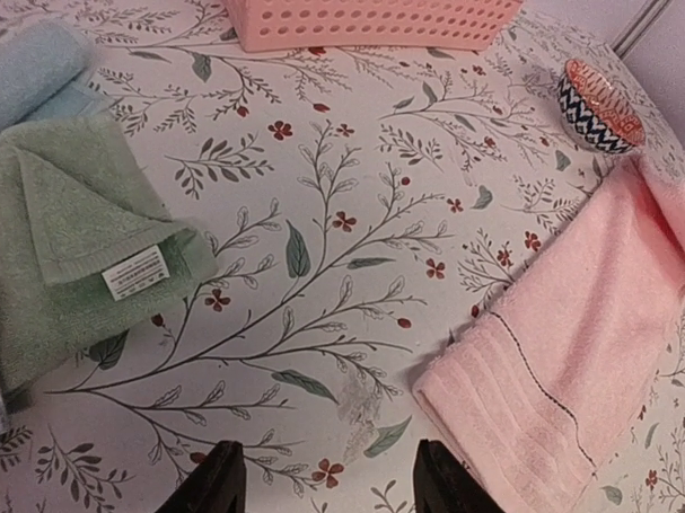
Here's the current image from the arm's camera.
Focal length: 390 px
In the photo, the folded sage green towel located at x=73, y=248 is found to the left of the gripper.
In the photo, the plain light blue towel located at x=23, y=79 is found to the left of the gripper.
In the camera picture, the vertical way to aim at the folded sage green towel located at x=73, y=248 is up.
Along where the gripper points, the separation between its tips and the folded sage green towel located at x=73, y=248 is 8.3 cm.
